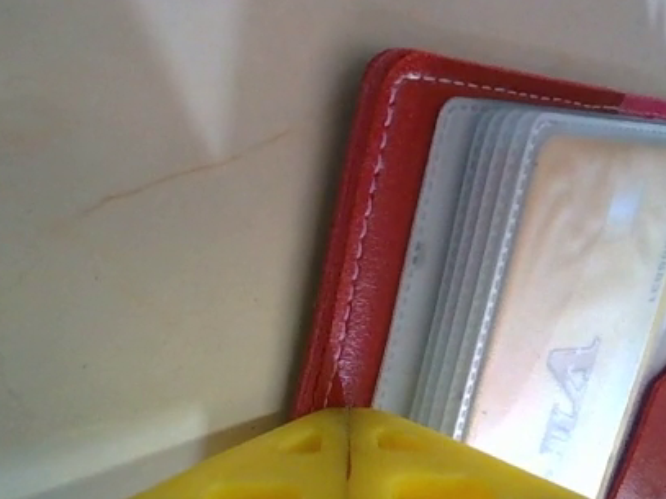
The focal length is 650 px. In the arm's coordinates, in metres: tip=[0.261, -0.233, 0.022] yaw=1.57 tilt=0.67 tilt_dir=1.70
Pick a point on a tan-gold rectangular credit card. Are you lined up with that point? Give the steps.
Tan-gold rectangular credit card: pixel (601, 287)
Going straight down, the gripper lands at: (319, 416)
Offset right in the image ~ 0.045 m
Offset up in the image ~ 0.014 m
Image right, in the arm's axes = (cos(yaw), sin(yaw)) = (cos(1.57), sin(1.57)) = (0.001, 1.000)
Image up, in the arm's axes = (-sin(yaw), cos(yaw)) = (-1.000, 0.001)
Move = offset right * image right + offset up * image up = 0.045 * (0.001, 1.000) + 0.014 * (-1.000, 0.001) = (-0.014, 0.045) m
Goal = tip + move = (0.261, -0.233) + (-0.014, 0.045) = (0.247, -0.188) m
Distance to move = sqrt((-0.014)**2 + 0.045**2) = 0.047 m
Lined up (within 0.02 m)? 0.047 >= 0.02, so no
